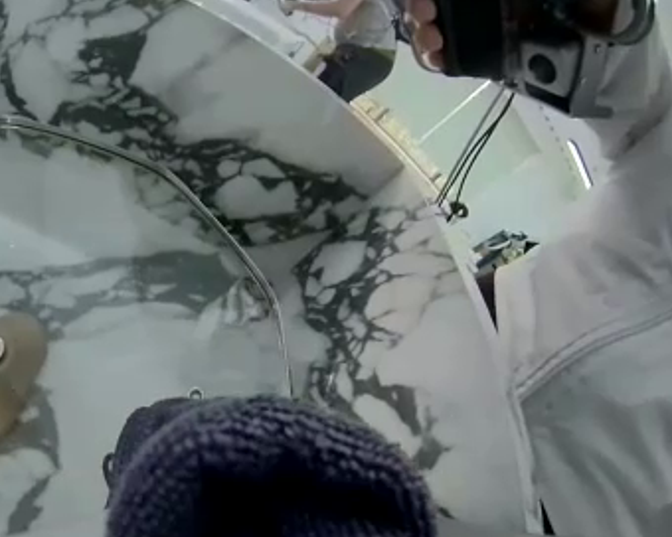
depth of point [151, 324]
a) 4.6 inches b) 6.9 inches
b
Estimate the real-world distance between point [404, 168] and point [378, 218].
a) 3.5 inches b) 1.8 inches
b
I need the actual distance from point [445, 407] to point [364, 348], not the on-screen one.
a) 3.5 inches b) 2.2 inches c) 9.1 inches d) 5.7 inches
b
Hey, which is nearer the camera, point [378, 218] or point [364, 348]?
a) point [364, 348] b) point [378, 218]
a
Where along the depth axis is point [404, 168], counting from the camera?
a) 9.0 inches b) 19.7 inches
a
